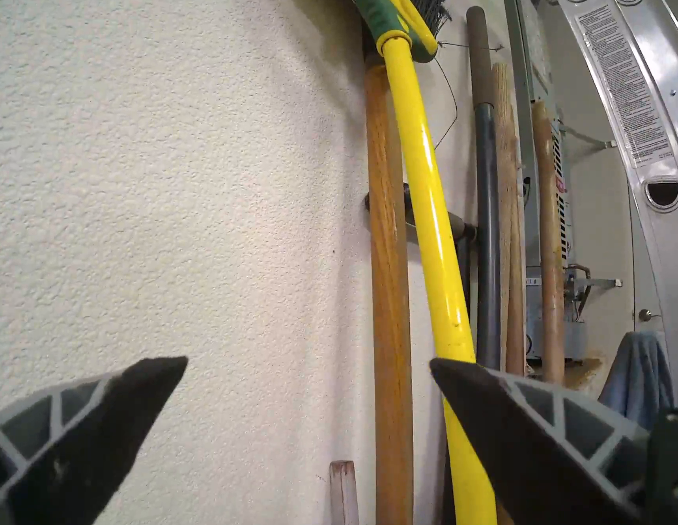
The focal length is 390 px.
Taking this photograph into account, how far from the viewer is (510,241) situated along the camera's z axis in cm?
55.9

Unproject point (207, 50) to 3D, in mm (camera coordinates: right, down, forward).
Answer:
(-102, -168, 281)

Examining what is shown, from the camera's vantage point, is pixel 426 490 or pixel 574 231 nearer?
pixel 426 490

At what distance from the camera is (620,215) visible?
2367 millimetres

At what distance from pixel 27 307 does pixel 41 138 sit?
0.098m

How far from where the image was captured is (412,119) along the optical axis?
0.973 ft

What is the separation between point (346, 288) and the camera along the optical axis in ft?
1.303

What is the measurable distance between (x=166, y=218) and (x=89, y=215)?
0.053 metres

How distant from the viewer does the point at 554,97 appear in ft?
4.633

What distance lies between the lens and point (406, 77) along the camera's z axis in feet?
1.015

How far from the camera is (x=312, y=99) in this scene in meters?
0.370

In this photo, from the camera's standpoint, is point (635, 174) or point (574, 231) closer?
point (635, 174)

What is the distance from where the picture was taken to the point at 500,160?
586mm

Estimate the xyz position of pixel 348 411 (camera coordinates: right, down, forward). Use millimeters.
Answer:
(12, 155, 392)

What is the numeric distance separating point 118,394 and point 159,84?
0.247 metres

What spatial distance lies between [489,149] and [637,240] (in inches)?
94.76

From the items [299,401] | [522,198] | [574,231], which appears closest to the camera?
[299,401]

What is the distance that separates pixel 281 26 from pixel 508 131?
0.425 m

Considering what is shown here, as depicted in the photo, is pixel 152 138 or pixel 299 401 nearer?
pixel 152 138

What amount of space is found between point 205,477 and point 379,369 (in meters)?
0.169

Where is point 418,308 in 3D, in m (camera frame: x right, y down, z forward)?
(0.107, 0.060, 0.507)

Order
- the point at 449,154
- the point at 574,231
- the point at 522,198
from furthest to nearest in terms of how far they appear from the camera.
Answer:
the point at 574,231, the point at 522,198, the point at 449,154

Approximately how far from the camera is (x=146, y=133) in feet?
0.806
